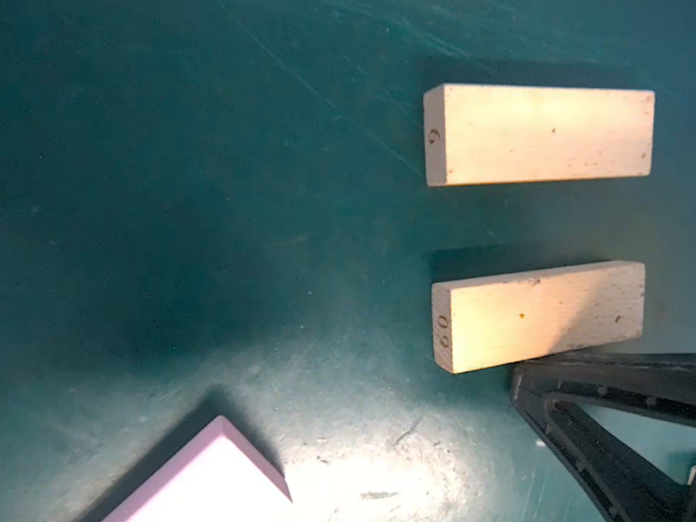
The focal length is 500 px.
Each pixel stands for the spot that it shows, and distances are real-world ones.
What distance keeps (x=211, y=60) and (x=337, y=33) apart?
1.35 inches

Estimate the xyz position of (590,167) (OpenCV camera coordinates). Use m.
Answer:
(0.077, -0.027, 0.152)

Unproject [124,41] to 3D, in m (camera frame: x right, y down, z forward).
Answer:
(-0.052, -0.048, 0.132)

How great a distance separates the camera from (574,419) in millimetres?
145

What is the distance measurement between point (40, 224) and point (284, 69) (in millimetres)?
70

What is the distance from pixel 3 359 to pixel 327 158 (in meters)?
0.094

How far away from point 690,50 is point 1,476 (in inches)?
9.77

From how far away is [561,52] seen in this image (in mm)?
161

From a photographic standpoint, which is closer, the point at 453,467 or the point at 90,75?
the point at 90,75

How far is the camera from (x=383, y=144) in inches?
5.90

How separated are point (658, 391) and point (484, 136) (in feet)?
0.262

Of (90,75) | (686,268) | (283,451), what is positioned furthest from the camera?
(686,268)

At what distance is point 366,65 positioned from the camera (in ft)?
0.481

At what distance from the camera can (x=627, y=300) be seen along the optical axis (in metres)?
0.160

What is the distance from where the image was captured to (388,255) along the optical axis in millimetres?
154

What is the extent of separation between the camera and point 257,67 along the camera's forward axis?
0.458ft

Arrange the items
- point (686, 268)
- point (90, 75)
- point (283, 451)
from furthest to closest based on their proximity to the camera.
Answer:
point (686, 268)
point (283, 451)
point (90, 75)

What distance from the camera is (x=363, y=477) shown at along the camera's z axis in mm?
159

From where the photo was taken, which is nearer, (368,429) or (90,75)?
(90,75)

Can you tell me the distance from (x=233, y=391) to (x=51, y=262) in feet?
0.178

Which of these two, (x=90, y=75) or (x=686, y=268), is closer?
(x=90, y=75)

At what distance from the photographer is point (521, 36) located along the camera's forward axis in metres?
0.157

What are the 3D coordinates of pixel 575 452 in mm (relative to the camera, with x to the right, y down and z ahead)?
(68, 54, 139)
